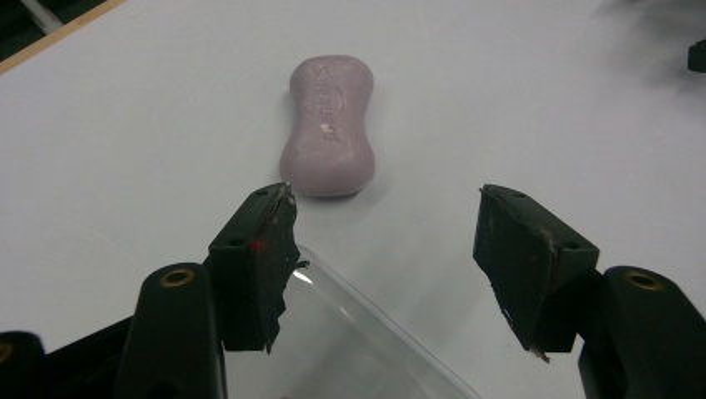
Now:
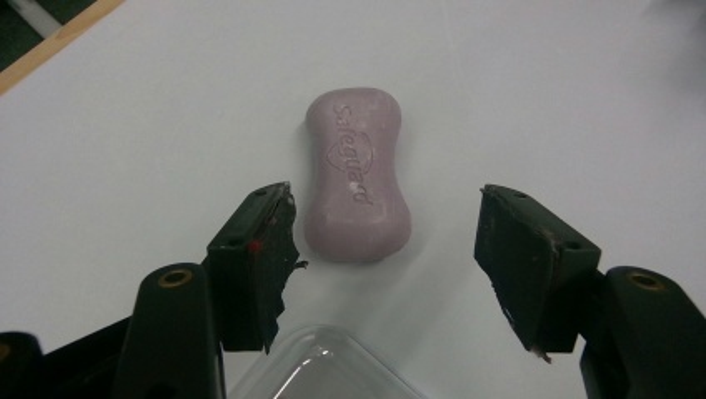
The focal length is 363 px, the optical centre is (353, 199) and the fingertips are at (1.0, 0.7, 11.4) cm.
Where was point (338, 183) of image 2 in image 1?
[312, 125]
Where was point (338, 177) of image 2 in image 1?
[312, 120]
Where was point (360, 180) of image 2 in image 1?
[331, 123]
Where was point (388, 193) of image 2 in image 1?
[354, 133]
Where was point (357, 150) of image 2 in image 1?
[330, 100]
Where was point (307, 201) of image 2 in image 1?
[284, 143]
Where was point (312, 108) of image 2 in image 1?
[295, 71]
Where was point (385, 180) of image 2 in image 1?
[353, 123]
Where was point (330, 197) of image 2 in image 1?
[303, 135]
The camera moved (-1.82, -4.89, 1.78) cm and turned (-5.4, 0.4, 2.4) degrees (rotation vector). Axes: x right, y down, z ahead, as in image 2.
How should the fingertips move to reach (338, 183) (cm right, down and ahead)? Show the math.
In image 1: (312, 125)
Lens distortion: small
Without the rotation = (312, 125) rotated by (5.4, -0.4, -2.4) degrees = (305, 90)
Parallax in y = 90 - 183 = -93 px
Pixels from centre = 90 - 199 = -109 px
Depth = (focal length * move down - pixels from centre * move ahead) / parallax = (363 * (-4.89) - (-109) * 1.78) / (-93) = (-1775.07 - (-194.02)) / (-93) = -1581.05 / (-93) = 17.0 cm
Right of the camera = (x - centre x) * depth / focal length = (338 - 353) * 17.0 / 363 = -0.7 cm
Down from the camera = (y - centre y) * depth / focal length = (183 - 199) * 17.0 / 363 = -0.7 cm
From the fingertips = (right, down, depth) - fingertips = (-0.7, -0.7, 17.0) - (1.0, 0.7, 11.4) = (-1.7, -1.4, 5.6) cm
Between the fingers? no
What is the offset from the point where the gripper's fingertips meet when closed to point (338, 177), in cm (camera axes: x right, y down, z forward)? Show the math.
In image 1: (312, 120)
Lens distortion: small
Without the rotation = (312, 120) rotated by (5.4, -0.4, -2.4) degrees = (304, 85)
Parallax in y = 85 - 177 = -92 px
Pixels from centre = 85 - 199 = -114 px
Depth = (focal length * move down - pixels from centre * move ahead) / parallax = (363 * (-4.89) - (-114) * 1.78) / (-92) = (-1775.07 - (-202.92)) / (-92) = -1572.15 / (-92) = 17.1 cm
Right of the camera = (x - centre x) * depth / focal length = (338 - 353) * 17.1 / 363 = -0.7 cm
Down from the camera = (y - centre y) * depth / focal length = (177 - 199) * 17.1 / 363 = -1.0 cm
From the fingertips = (right, down, depth) - fingertips = (-0.7, -1.0, 17.1) - (1.0, 0.7, 11.4) = (-1.7, -1.7, 5.7) cm
Between the fingers? no
